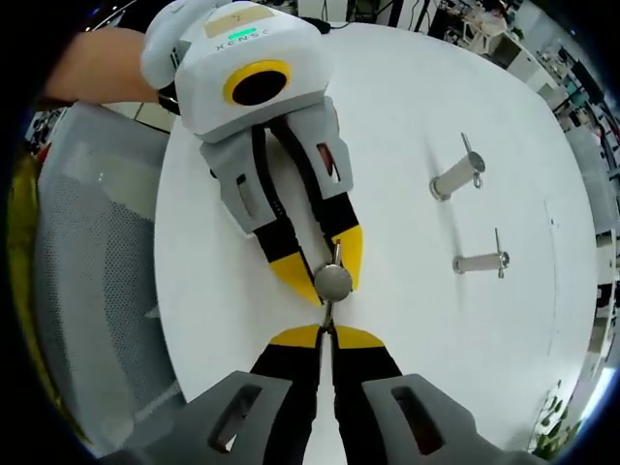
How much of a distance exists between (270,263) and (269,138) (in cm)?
13.6

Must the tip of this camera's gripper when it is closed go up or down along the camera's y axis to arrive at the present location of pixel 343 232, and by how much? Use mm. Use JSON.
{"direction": "up", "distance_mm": 64}

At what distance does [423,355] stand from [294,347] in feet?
0.477

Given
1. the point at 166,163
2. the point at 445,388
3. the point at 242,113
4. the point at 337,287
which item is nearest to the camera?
the point at 242,113

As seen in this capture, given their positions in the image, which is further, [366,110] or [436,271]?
[366,110]

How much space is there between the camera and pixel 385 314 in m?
0.161

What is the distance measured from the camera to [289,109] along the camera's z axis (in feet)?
0.316

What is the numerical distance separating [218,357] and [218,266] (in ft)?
0.290

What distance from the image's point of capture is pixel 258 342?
15.6 centimetres

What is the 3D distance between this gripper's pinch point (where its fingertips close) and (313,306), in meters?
0.038

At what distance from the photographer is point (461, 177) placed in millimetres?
136

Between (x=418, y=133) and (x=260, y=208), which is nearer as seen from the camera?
(x=260, y=208)

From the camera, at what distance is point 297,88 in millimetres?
74

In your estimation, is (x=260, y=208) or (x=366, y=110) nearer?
(x=260, y=208)

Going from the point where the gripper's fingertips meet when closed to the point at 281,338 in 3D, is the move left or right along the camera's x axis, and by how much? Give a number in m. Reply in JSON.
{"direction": "left", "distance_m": 0.022}

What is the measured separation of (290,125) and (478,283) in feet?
0.730

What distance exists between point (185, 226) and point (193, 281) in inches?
2.16

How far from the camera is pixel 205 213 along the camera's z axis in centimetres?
17.5

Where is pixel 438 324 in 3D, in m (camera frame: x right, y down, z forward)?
(0.111, 0.082, 0.158)

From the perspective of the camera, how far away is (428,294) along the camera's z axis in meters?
0.163

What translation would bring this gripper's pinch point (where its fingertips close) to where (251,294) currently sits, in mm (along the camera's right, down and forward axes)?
(-62, -13, 38)

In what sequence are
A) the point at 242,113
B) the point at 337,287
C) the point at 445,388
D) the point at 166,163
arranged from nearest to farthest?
the point at 242,113, the point at 337,287, the point at 445,388, the point at 166,163

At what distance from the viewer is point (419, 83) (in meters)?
0.211

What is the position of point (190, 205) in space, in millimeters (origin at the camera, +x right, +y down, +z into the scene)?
(-131, -31, 176)

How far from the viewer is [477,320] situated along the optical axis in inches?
6.22

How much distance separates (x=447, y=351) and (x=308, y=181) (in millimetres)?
202

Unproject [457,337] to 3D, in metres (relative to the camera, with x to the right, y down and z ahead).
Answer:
(0.139, 0.102, 0.155)
